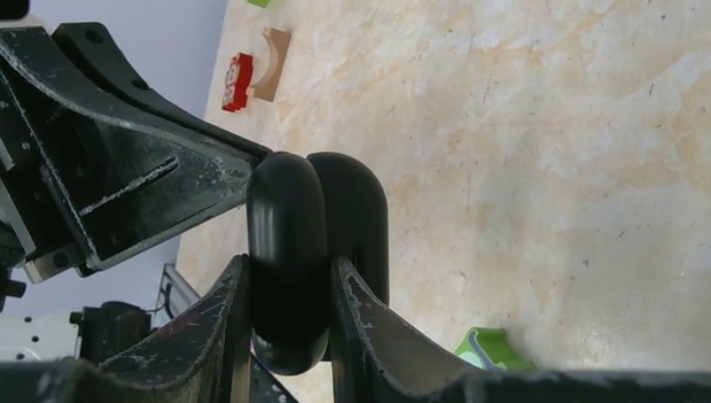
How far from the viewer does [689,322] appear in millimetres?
180

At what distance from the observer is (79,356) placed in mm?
473

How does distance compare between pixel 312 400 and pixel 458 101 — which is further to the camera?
pixel 312 400

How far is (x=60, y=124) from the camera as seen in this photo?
0.182 m

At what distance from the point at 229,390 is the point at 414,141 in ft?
0.841

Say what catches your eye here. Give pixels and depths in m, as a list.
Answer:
- black pebble-shaped charging case [287, 229]: 0.133 m

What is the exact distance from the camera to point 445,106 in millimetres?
304

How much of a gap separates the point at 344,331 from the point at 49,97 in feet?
0.509

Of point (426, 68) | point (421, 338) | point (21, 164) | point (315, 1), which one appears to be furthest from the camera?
point (315, 1)

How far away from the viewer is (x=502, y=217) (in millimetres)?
254

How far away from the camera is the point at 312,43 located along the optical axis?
0.479m

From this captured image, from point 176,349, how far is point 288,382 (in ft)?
1.163

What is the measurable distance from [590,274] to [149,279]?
30.37 inches

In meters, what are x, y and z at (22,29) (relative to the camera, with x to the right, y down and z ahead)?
(-0.130, -0.067, 0.180)

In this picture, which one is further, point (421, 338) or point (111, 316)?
point (111, 316)

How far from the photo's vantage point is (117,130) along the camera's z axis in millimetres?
178

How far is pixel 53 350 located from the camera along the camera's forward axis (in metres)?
0.454

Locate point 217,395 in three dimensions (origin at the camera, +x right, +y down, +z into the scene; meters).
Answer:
(-0.020, 0.029, 0.072)
